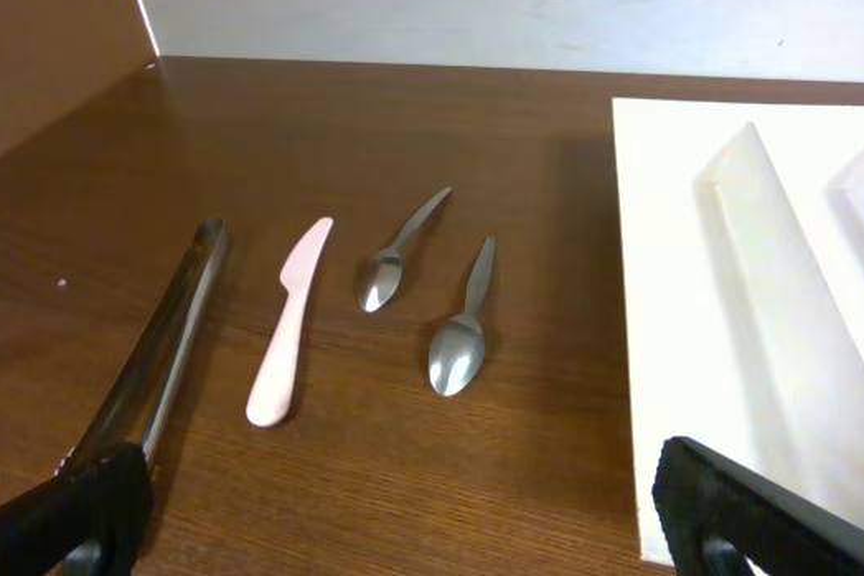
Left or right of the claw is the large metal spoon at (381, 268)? left
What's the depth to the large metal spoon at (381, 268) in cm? about 32.8 cm
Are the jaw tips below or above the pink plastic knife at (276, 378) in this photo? below
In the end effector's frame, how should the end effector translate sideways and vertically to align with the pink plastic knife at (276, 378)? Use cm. left 6.8 cm, then down 9.7 cm
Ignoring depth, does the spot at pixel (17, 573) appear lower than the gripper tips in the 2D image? yes
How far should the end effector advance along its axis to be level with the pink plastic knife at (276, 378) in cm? about 15.8 cm
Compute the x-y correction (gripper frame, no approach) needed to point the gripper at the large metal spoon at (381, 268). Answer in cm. left 1.6 cm, then down 6.6 cm
